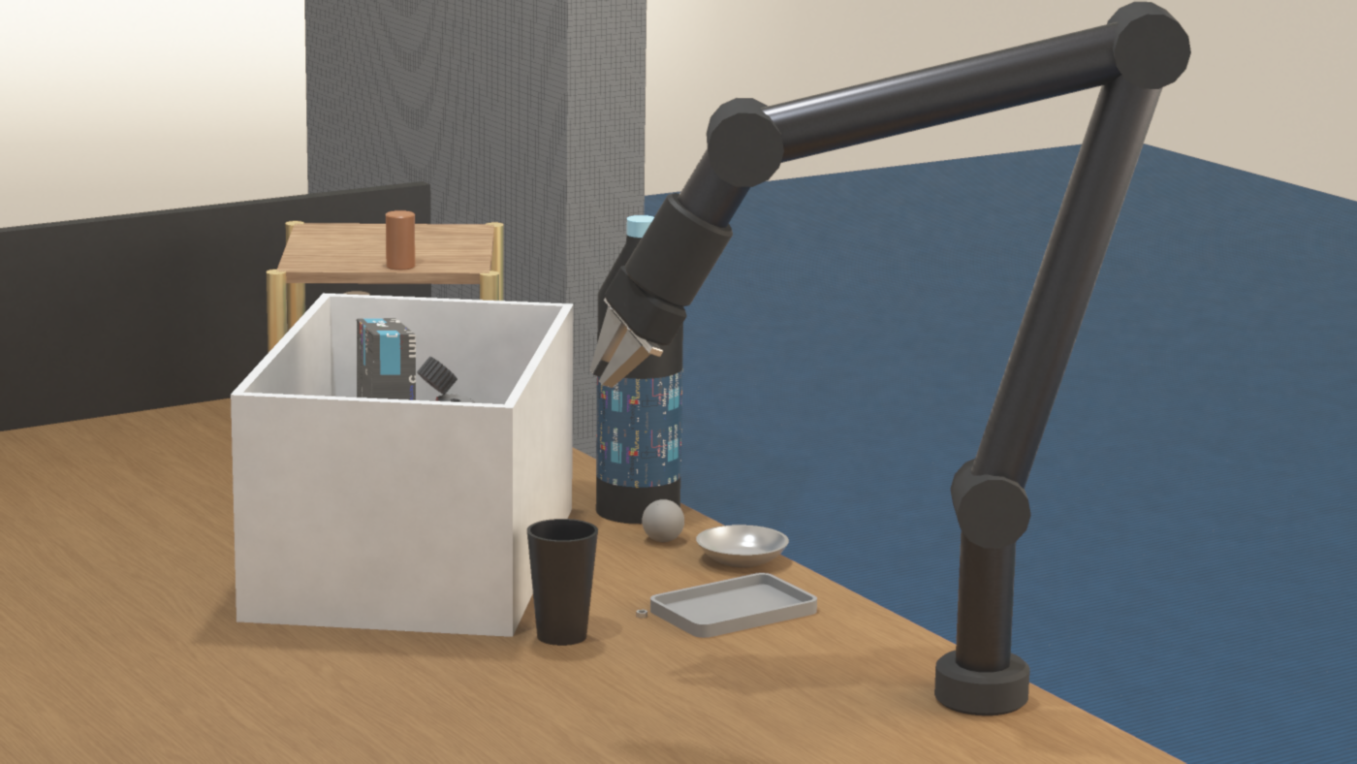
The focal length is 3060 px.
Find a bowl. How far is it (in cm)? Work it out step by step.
Position in the image: (741, 545)
Opposite edges: (700, 546), (785, 546)
Apparent size = 785 - 700 = 85 px
True size ≈ 8.5 cm
Depth = focal length * true size / apparent size = 3060 * 8.5 / 85 = 306.0 cm
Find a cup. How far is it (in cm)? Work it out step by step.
Position in the image: (562, 578)
Opposite edges: (562, 519), (562, 645)
Apparent size = 645 - 519 = 126 px
True size ≈ 11.7 cm
Depth = focal length * true size / apparent size = 3060 * 11.7 / 126 = 284.1 cm
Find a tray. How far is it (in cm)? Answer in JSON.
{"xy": [733, 605], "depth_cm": 290.2}
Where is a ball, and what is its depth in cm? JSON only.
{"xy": [663, 521], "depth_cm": 306.3}
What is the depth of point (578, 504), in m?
3.20
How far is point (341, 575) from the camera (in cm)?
282.4
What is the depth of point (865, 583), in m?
5.36
